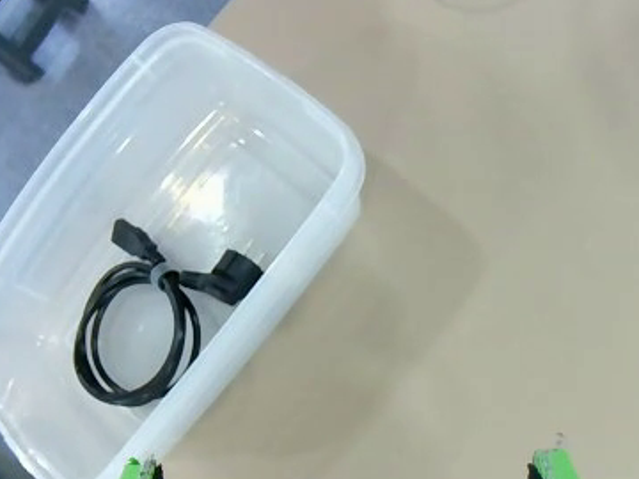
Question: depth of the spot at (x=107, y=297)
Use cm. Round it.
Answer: Depth: 53 cm.

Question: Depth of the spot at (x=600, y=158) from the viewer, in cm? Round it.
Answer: Estimated at 48 cm.

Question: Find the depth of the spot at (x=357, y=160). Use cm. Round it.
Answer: About 41 cm from the camera.

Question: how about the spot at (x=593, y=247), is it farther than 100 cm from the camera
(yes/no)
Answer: No.

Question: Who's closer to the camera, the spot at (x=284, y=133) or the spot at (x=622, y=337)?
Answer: The spot at (x=622, y=337) is closer.

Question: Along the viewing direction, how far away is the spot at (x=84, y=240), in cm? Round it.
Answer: Roughly 54 cm.

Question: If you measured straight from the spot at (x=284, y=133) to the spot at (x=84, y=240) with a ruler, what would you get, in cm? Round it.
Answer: The distance is about 20 cm.

